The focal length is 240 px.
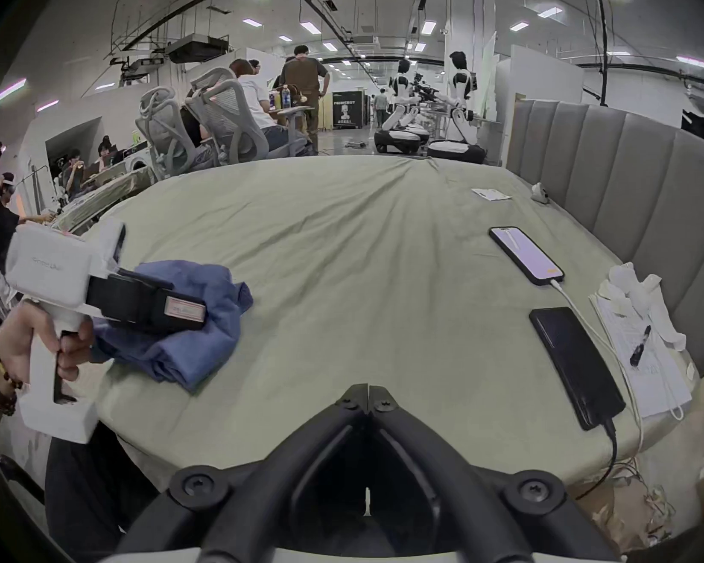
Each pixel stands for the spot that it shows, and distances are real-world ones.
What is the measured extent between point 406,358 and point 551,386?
0.524 ft

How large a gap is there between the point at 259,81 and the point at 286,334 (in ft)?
6.026

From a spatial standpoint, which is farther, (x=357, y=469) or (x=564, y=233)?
(x=564, y=233)

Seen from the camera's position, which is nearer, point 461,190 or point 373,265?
point 373,265

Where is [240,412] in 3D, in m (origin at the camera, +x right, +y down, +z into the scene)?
(-0.101, 0.115, 0.184)

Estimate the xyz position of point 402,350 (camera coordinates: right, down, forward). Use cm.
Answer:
(5.0, 6.9, 23.3)

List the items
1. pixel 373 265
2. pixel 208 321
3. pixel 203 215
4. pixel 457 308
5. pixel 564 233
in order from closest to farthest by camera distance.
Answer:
pixel 208 321, pixel 457 308, pixel 373 265, pixel 564 233, pixel 203 215

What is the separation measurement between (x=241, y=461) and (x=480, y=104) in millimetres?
3857

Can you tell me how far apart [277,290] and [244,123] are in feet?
4.279

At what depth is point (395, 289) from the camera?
304 millimetres

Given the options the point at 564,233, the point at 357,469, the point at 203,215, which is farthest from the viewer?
the point at 203,215

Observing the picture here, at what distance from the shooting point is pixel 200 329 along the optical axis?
221 millimetres

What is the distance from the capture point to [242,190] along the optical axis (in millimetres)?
668

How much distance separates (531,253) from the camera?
1.120 ft

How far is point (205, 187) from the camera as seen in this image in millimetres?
771

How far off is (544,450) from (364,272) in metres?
0.296

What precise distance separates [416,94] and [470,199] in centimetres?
335.9

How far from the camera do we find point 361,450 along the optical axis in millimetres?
80

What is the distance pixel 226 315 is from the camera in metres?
0.237

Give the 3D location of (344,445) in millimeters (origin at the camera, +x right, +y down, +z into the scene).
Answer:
(-4, 56, 71)

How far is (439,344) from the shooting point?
0.772ft

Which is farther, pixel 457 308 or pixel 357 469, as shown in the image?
pixel 457 308

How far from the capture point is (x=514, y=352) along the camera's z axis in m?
0.216
